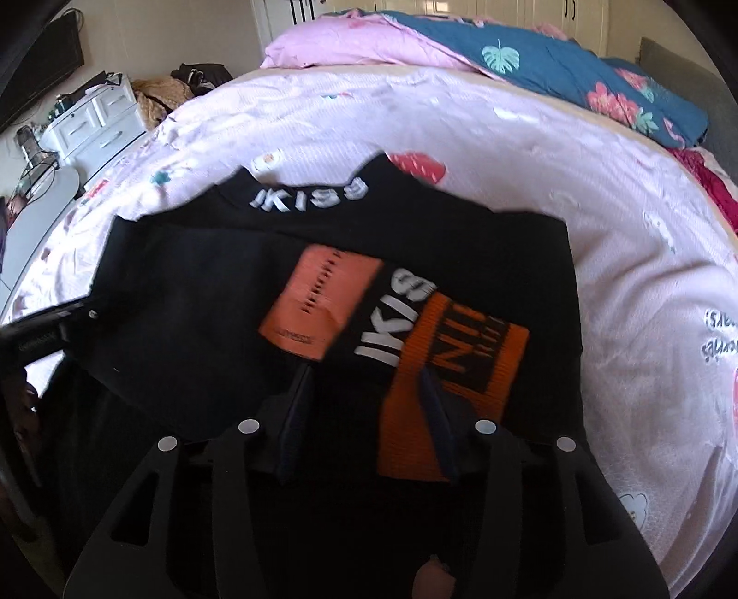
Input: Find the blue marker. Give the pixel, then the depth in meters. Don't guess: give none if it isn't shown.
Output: none
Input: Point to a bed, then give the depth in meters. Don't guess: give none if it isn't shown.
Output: column 530, row 152, 0.26 meters
